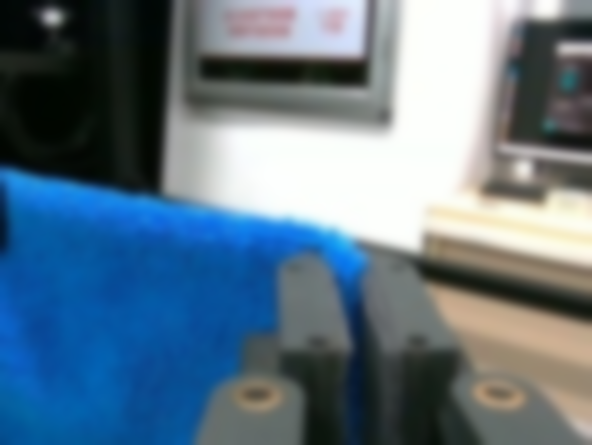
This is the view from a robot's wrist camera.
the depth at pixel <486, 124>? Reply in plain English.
About 1.58 m from the camera.
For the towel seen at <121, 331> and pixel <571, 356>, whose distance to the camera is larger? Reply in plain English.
Pixel <571, 356>, it's more distant.
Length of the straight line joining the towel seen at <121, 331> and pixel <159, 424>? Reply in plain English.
approx 0.03 m
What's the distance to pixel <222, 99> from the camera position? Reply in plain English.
Around 1.59 m.
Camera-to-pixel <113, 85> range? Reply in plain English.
About 1.39 m.
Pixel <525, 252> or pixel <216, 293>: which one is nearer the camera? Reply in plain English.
Pixel <216, 293>, it seems.
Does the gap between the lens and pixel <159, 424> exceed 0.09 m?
Yep.
